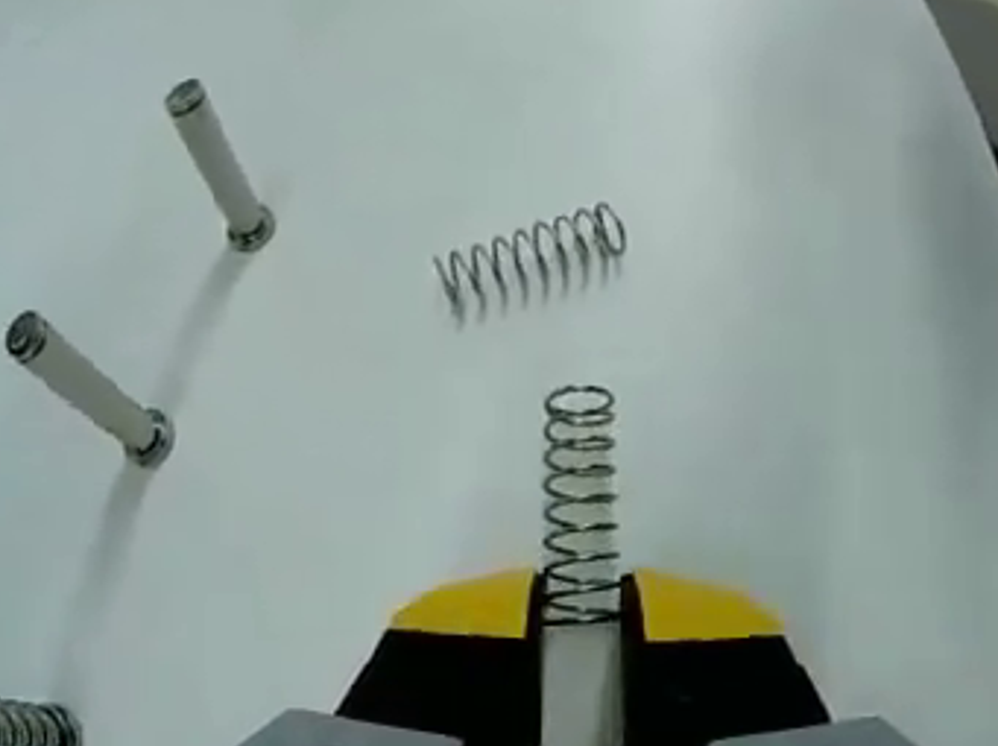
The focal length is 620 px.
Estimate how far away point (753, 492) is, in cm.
14.2
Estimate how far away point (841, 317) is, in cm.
17.2
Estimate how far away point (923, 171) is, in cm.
21.2
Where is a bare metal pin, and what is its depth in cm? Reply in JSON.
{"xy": [247, 217], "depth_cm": 17.1}
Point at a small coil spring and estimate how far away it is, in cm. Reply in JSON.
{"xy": [586, 235], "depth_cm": 18.4}
